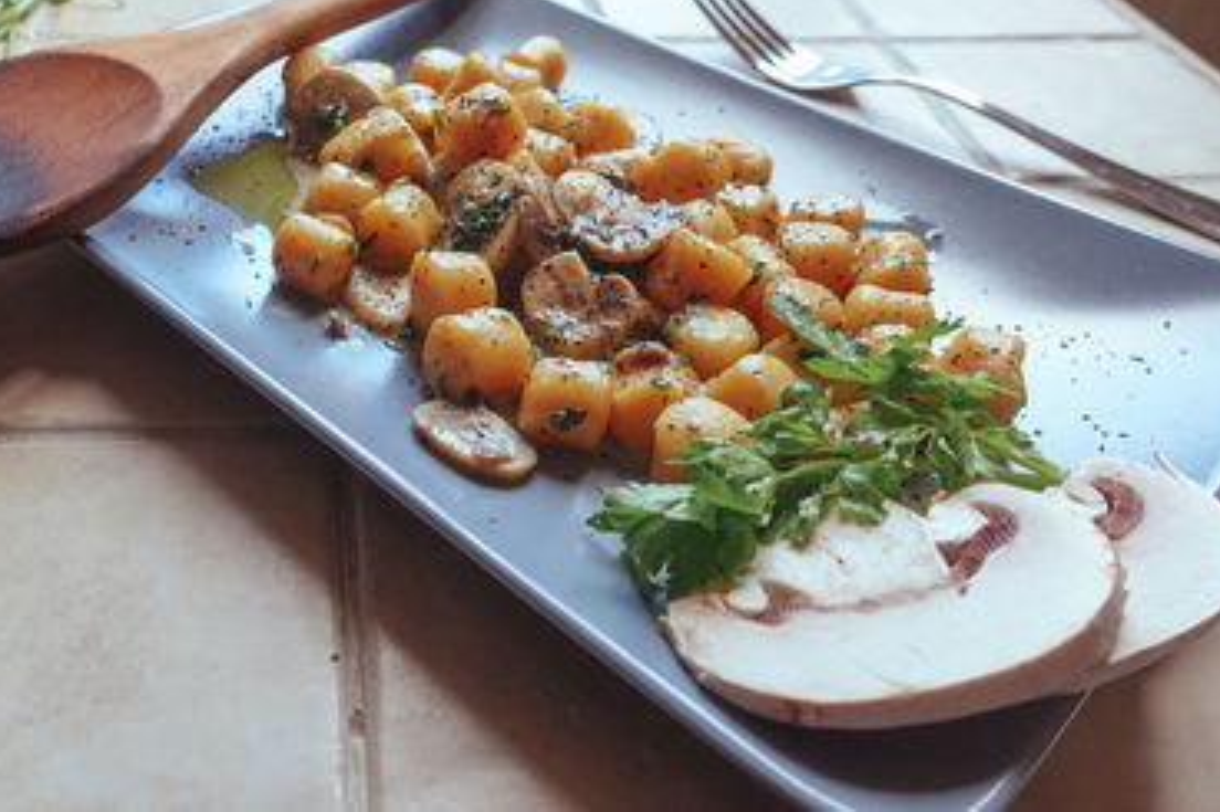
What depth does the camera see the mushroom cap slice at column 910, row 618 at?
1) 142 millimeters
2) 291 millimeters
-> 2
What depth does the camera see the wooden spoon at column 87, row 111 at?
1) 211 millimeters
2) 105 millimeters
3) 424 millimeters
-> 3
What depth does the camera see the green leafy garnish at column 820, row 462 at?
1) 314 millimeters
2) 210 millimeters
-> 1
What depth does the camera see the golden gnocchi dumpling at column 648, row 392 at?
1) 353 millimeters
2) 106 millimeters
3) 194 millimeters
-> 1
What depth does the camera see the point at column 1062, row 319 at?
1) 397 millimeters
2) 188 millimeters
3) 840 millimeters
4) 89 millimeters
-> 1
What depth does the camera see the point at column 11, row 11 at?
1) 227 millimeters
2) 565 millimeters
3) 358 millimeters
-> 2
